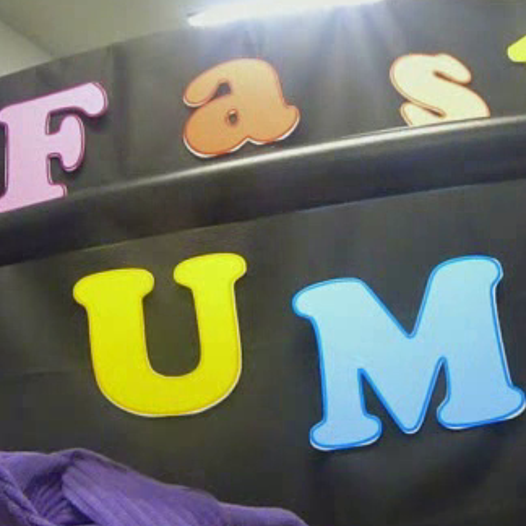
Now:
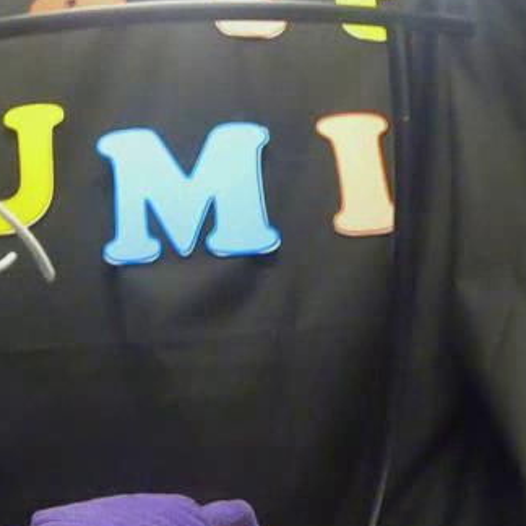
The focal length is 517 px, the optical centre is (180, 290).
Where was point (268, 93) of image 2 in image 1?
[493, 213]
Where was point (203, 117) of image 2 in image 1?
[420, 256]
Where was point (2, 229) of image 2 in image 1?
[184, 409]
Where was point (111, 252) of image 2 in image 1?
[318, 436]
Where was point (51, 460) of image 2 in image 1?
out of view
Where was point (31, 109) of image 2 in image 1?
[206, 261]
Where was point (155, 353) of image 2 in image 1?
out of view
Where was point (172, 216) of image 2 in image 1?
[394, 386]
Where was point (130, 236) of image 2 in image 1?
[342, 414]
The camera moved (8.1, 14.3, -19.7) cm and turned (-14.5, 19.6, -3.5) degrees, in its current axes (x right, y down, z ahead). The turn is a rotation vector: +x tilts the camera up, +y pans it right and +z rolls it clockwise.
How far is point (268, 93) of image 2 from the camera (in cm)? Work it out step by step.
Same point in image 1: (493, 213)
Lens distortion: too large to triangulate
Depth by eye ≈ 107.5 cm
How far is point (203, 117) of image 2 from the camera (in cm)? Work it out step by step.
Same point in image 1: (420, 256)
Lens distortion: too large to triangulate
Depth by eye ≈ 107.3 cm
